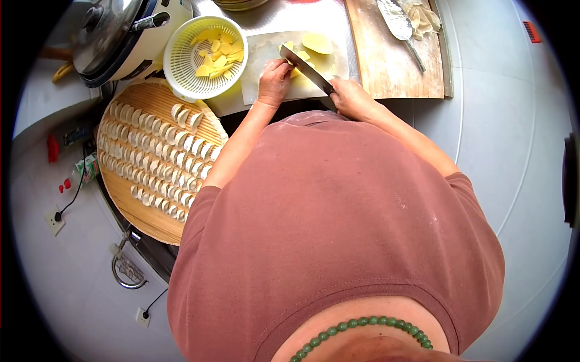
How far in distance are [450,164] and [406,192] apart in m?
0.210

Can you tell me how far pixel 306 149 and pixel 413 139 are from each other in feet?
0.709

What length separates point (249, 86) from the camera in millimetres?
435

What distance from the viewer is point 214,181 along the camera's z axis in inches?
12.09

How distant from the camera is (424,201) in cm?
14.8

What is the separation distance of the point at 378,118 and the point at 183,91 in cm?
43.5

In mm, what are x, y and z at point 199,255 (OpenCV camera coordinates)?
(-102, 81, 169)

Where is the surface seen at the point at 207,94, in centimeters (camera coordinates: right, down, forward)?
(-21.3, -21.1, 38.2)

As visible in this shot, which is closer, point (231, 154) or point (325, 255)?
point (325, 255)

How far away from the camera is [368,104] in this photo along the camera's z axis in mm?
294

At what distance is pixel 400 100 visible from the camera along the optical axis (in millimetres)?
749

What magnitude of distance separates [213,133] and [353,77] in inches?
16.35

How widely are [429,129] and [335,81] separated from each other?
571 mm

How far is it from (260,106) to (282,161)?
23.5 centimetres

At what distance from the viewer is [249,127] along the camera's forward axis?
36.2 cm

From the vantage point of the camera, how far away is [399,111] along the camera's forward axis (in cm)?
78.0

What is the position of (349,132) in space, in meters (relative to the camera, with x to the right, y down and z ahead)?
(0.070, -0.062, 0.227)

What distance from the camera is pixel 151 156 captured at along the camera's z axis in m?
0.460

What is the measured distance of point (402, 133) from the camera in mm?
285
